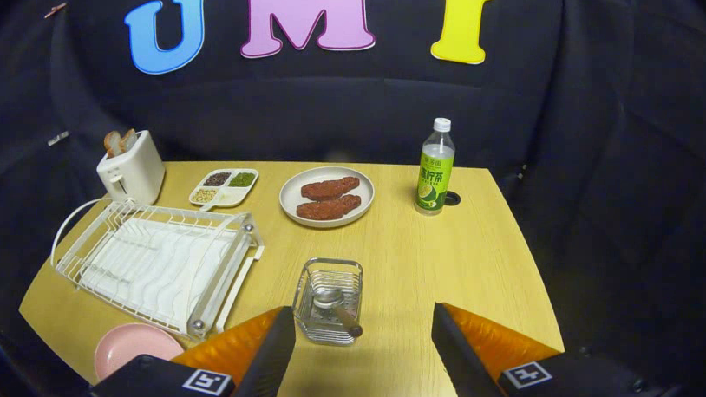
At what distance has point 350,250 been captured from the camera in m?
0.48

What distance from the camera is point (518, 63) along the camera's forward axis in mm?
608

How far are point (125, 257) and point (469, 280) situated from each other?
0.66 m

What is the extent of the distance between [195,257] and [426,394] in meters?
0.45

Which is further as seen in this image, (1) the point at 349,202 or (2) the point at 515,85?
(2) the point at 515,85

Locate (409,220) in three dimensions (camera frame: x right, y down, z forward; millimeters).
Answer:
(109, 49, 540)

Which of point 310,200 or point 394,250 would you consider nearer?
point 394,250

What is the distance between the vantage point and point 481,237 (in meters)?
0.49

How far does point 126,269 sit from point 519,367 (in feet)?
2.01

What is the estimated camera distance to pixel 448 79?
661 mm

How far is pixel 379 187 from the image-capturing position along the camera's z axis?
2.071 feet

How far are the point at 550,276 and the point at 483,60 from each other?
0.78 metres

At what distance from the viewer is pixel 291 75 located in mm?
665

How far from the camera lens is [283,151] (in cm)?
81.4

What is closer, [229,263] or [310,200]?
[229,263]

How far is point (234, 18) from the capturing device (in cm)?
54.5

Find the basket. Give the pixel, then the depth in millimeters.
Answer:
(329,302), 356 millimeters

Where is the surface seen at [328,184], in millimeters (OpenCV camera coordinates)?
(-54, -35, 612)

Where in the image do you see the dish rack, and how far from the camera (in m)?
(161, 264), 0.427 m
